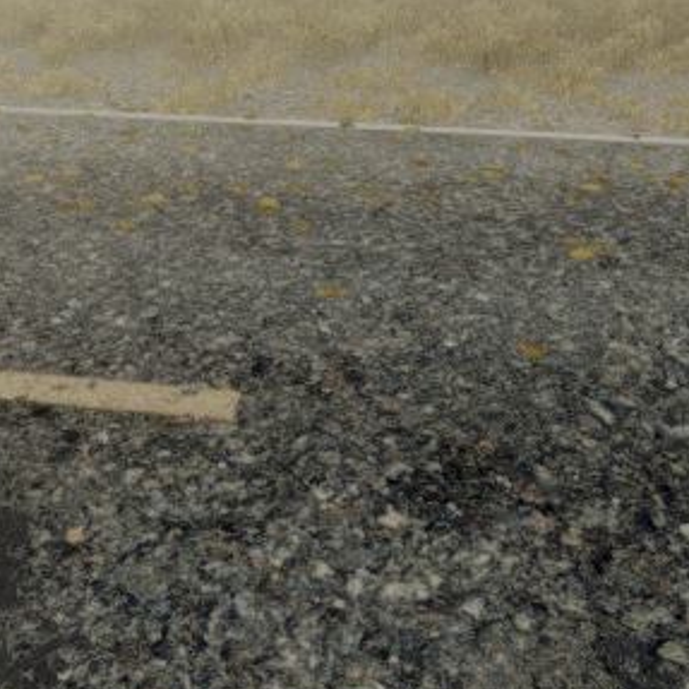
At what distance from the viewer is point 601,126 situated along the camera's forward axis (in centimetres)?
660

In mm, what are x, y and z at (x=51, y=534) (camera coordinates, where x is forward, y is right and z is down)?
(2715, -1013, 639)

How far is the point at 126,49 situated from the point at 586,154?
18.2ft

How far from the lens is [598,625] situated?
2493 millimetres

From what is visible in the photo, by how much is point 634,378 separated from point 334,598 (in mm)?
1707

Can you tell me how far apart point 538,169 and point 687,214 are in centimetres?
106

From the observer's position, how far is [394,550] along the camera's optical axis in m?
2.69

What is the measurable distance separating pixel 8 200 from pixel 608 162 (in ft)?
13.6

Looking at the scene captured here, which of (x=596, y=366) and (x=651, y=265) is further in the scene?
(x=651, y=265)

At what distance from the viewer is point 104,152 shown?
5478 millimetres

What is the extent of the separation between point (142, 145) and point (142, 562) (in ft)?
12.7

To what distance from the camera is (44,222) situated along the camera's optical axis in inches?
179

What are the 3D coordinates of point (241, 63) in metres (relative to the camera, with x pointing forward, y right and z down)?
(8.05, -1.13, -3.08)

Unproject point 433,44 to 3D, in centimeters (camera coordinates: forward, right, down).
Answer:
(816, 98, -333)

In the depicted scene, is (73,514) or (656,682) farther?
(73,514)

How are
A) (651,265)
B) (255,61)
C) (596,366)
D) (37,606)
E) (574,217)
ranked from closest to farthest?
(37,606)
(596,366)
(651,265)
(574,217)
(255,61)

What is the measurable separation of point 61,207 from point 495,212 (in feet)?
8.89

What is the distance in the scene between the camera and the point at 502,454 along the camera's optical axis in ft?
9.98

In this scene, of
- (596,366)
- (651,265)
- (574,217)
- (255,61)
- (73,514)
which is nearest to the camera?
(73,514)

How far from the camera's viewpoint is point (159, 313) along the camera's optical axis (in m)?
3.77

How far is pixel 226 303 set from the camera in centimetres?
385

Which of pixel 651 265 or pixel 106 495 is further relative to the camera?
pixel 651 265

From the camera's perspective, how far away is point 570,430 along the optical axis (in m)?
3.15
